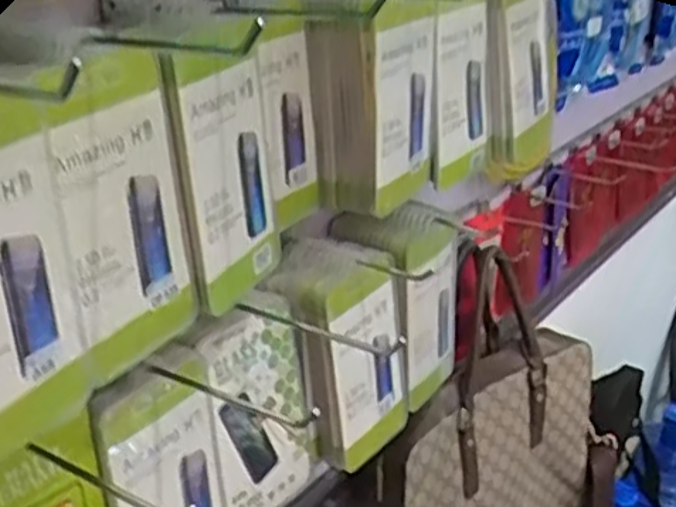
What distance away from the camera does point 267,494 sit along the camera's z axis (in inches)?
26.26

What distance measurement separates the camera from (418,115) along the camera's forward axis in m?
0.69

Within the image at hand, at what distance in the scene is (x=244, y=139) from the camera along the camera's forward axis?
1.805ft

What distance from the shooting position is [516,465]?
99.5 cm

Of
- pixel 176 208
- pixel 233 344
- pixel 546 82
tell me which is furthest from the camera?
pixel 546 82

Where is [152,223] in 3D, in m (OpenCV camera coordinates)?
(-0.101, -0.017, 0.485)

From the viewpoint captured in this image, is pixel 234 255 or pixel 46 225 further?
pixel 234 255

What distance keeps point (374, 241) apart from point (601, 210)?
658mm

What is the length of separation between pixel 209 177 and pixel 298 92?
0.16 m

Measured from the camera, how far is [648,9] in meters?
1.29

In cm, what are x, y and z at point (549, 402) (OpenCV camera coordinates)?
(24.7, 17.5, 101.9)

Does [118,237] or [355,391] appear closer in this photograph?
[118,237]

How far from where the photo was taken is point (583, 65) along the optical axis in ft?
3.92

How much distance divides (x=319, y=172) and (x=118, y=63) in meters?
0.26

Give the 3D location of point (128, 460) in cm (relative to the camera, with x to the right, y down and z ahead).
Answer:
(-12.7, 12.6, 53.7)

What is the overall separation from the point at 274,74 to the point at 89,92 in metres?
0.21

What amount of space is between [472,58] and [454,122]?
0.06 meters

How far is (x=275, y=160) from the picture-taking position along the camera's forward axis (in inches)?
25.27

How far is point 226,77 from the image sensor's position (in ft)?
1.69

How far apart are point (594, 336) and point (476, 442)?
151.6 cm

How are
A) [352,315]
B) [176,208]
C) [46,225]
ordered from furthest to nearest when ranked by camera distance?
1. [352,315]
2. [176,208]
3. [46,225]

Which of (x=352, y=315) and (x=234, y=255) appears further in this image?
(x=352, y=315)

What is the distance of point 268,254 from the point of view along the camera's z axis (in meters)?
0.58
